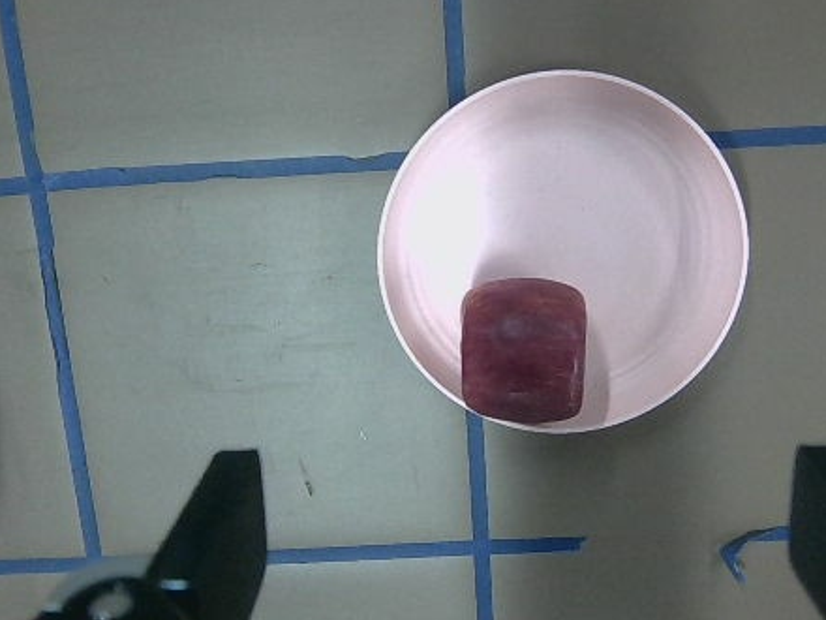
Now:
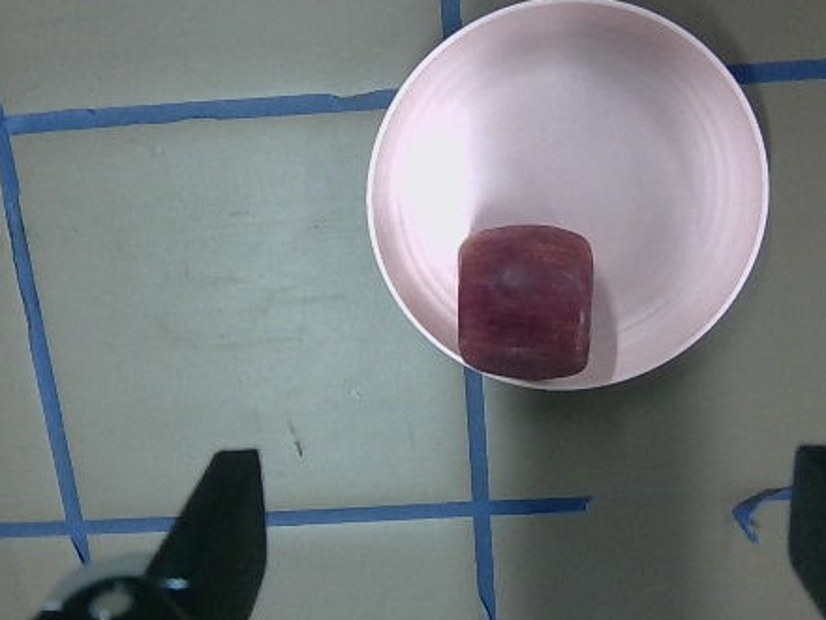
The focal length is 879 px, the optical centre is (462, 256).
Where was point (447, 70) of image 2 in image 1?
[452, 135]
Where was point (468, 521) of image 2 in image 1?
[468, 559]
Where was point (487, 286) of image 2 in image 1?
[488, 335]
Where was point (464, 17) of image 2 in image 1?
[469, 88]
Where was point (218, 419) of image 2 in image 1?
hidden
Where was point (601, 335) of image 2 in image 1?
[594, 381]
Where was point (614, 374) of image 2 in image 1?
[606, 419]
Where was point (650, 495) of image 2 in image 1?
[642, 534]
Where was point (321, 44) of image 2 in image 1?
[337, 110]
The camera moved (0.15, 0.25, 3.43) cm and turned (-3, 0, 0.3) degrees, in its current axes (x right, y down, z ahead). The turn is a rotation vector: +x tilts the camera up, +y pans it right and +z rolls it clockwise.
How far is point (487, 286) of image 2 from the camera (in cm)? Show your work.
Match in image 1: (488, 335)
Lens distortion: small
Without the rotation = (488, 335) rotated by (3, 0, -0.3) degrees = (488, 289)
Disparity in y = 289 - 286 = 3 px, too small to triangulate
Depth ≈ 39.6 cm
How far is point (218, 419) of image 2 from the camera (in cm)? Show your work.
Match in image 1: hidden, so can't triangulate
Depth ≈ 49.6 cm
